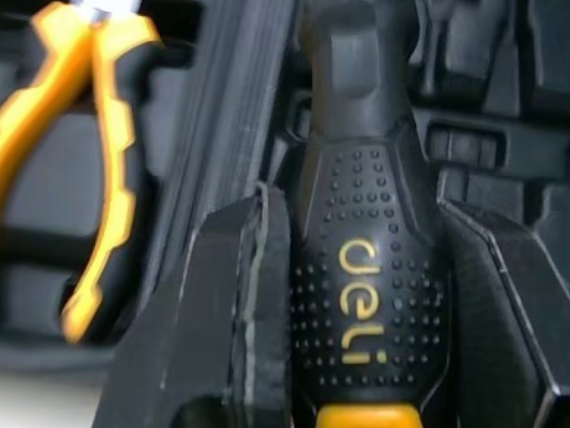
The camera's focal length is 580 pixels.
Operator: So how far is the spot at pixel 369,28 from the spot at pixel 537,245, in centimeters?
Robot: 4.7 centimeters.
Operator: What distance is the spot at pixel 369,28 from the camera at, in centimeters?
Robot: 9.5 centimeters.
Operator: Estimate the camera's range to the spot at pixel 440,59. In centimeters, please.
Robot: 18.1 centimeters.
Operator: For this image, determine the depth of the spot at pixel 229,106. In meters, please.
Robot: 0.161 meters.
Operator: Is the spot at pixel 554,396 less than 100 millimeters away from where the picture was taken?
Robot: Yes.
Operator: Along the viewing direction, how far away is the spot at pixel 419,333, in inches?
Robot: 2.7 inches.
